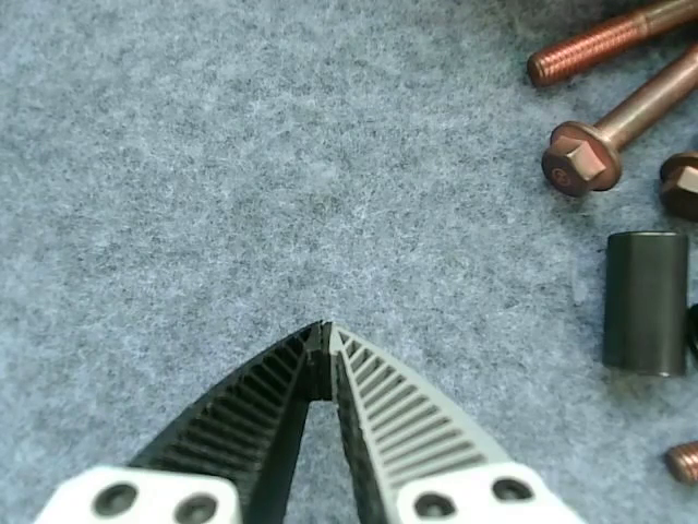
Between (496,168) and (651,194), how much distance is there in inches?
1.64

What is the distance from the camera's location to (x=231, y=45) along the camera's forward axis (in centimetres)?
13.8

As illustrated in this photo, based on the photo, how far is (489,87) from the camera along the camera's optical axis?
0.136 m

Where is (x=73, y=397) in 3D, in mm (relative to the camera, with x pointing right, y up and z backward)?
(-74, -36, -132)

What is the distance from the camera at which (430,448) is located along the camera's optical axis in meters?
0.082

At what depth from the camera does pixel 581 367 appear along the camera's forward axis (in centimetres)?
13.0

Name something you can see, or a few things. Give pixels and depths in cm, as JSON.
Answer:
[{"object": "black sleeve", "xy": [645, 300], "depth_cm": 11.7}, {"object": "hex-headed bolt", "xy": [584, 157], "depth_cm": 12.0}]

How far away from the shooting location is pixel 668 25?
0.130 metres

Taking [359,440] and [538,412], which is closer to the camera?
[359,440]

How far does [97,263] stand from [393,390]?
0.296 ft

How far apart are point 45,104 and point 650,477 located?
0.193 metres

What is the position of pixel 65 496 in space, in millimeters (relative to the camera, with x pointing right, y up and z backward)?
(-39, -32, -68)

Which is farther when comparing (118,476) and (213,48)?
(213,48)

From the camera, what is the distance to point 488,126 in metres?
0.135

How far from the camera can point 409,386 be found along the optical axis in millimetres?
97

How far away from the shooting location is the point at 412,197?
0.442 ft

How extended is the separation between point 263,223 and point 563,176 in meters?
0.079
